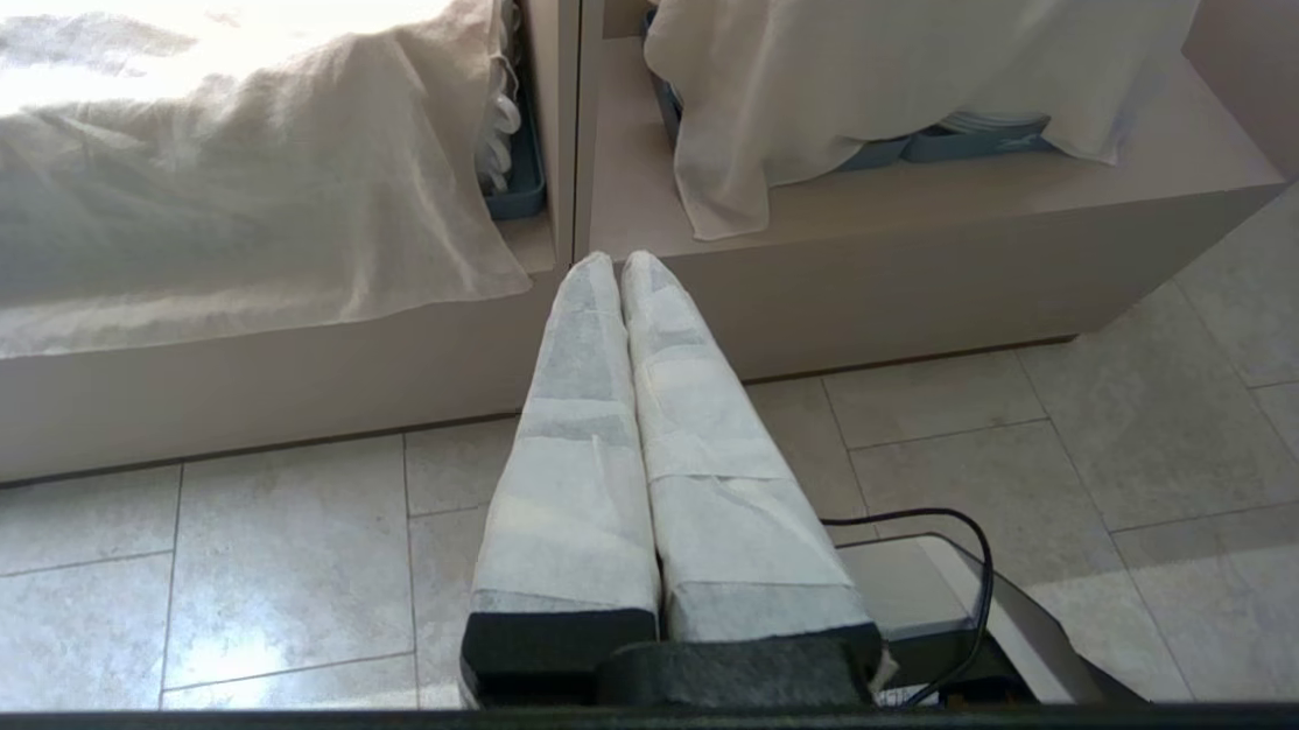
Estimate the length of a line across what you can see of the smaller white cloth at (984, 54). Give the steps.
True span ≈ 52.0 cm
Edge pixels: (666, 81), (1186, 37)
Span in pixels = √((1186 - 666)² + (81 - 37)²) = 522 px
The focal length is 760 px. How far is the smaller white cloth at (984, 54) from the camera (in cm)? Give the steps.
Distance = focal length × true span / span in pixels = 760 × 52.0 / 522 = 75.7 cm
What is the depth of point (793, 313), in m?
0.990
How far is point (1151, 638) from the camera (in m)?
1.054
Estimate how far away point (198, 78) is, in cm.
69.3
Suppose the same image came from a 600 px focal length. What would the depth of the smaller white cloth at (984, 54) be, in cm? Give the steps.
Distance = focal length × true span / span in pixels = 600 × 52.0 / 522 = 59.8 cm
